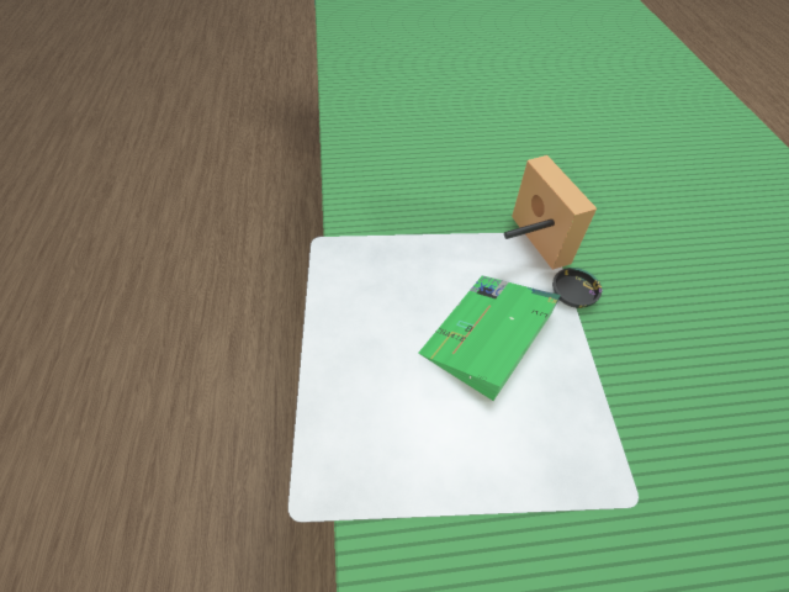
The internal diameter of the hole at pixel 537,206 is 0.03 m.
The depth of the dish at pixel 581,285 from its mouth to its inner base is 0.01 m.
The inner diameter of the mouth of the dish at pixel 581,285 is 0.05 m.
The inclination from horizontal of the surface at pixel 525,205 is 89 degrees.
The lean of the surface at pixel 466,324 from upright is 70 degrees.
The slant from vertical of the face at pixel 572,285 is 90 degrees.
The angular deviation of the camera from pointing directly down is 37 degrees.
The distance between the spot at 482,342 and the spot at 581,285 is 0.16 m.
